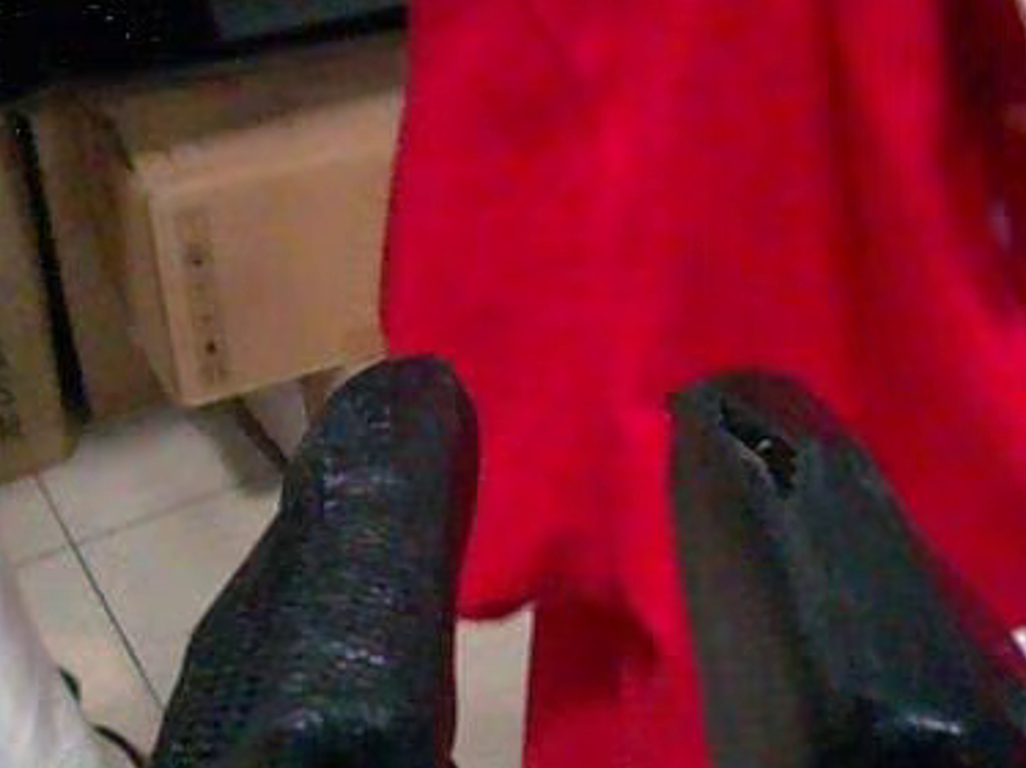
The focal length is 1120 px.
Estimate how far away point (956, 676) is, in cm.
6.2
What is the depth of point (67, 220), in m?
1.067
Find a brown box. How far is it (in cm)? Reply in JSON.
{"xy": [248, 171], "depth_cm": 86.9}
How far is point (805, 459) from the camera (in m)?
0.077
